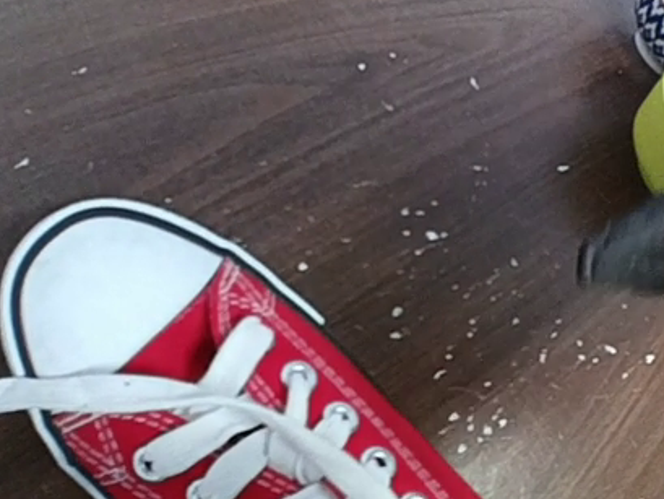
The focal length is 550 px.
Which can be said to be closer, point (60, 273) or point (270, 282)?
point (60, 273)

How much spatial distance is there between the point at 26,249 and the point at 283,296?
8.0cm

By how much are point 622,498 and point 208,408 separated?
0.207 metres

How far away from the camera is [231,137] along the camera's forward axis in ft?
0.721

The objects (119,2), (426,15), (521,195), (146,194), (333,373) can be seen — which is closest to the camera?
(333,373)

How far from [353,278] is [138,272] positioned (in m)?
0.094

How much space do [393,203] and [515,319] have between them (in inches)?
2.99

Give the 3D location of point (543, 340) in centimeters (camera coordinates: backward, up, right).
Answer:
(-23.6, -4.2, 9.7)

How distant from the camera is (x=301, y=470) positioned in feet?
0.433

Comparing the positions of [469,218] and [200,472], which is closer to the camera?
[200,472]

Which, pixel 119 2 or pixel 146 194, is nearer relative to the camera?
pixel 146 194

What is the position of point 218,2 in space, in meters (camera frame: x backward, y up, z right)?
(-0.243, 0.118, -0.057)

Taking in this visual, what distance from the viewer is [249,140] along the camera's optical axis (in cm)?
22.2

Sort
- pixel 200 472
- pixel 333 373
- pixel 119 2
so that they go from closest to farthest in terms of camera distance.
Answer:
pixel 200 472 < pixel 333 373 < pixel 119 2

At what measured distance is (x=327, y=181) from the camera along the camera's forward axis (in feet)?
0.746

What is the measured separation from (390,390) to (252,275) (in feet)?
0.245

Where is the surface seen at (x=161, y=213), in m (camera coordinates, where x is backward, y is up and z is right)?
(-0.158, 0.011, -0.051)

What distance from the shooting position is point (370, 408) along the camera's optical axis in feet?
0.488

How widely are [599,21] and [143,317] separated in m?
0.394

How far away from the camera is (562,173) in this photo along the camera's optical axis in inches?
11.06

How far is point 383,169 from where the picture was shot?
240 mm

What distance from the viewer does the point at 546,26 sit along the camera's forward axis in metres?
0.331

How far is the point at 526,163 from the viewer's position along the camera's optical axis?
0.897 feet
